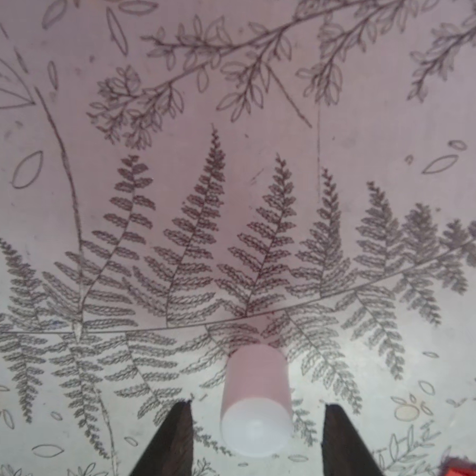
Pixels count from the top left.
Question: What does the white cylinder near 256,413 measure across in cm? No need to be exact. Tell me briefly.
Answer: 2 centimeters or so.

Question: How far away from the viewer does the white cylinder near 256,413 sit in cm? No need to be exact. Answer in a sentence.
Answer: I'd say 10 centimeters.

